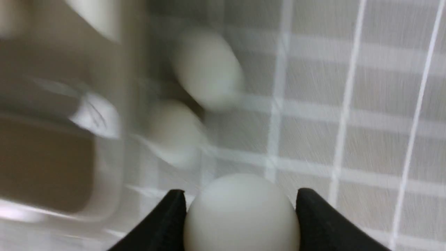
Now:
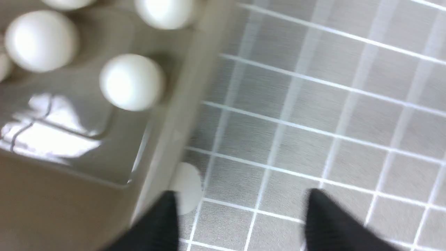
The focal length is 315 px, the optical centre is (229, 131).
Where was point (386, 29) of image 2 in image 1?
out of view
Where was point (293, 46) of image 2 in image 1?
out of view
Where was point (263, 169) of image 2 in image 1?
[270, 116]
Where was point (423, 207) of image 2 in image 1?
out of view
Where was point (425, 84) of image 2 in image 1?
out of view
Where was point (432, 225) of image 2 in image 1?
out of view
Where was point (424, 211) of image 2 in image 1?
out of view
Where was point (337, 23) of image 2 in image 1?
out of view
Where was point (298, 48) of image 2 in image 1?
out of view
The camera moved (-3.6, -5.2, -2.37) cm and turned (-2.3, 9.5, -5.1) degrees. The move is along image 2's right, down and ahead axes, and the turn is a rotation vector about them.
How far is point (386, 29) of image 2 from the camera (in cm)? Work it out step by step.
In image 1: out of view, so can't triangulate
Depth by eye ≈ 24.9 cm
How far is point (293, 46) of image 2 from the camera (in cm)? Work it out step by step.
In image 1: out of view, so can't triangulate
Depth by eye ≈ 24.9 cm
